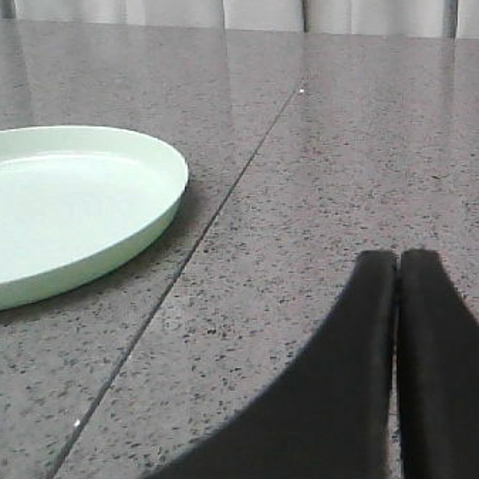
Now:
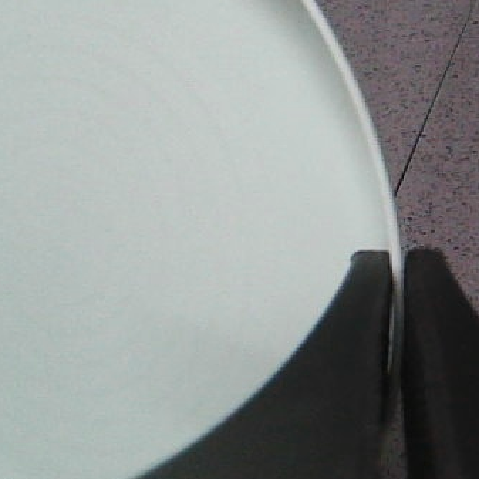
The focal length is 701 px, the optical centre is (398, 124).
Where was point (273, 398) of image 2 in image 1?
on the gripper
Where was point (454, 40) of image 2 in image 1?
[281, 106]
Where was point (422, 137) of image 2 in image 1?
[257, 156]
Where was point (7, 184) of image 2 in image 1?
out of view
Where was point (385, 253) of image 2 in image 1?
on the gripper
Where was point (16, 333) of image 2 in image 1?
out of view
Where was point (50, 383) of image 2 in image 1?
out of view
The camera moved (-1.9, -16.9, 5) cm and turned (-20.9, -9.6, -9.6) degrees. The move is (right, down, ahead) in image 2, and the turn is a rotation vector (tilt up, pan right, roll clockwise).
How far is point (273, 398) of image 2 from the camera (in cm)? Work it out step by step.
In image 1: it moves with the camera, so can't triangulate
Depth by eye ≈ 7.3 cm
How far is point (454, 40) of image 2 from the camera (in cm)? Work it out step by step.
In image 1: (281, 106)
Lens distortion: small
With the camera's turn undone = (281, 106) rotated by (20.9, 9.6, 9.6) degrees = (423, -173)
Shift in y = -173 − 40 = -213 px
Pixels from centre = -173 − 124 = -297 px
Depth = (focal length × move down − pixels from centre × move ahead) ÷ shift = (701 × (-16.9) − (-297) × 5) ÷ (-213) = (-11846.9 − (-1485)) ÷ (-213) = -10361.9 ÷ (-213) = 48.6 cm
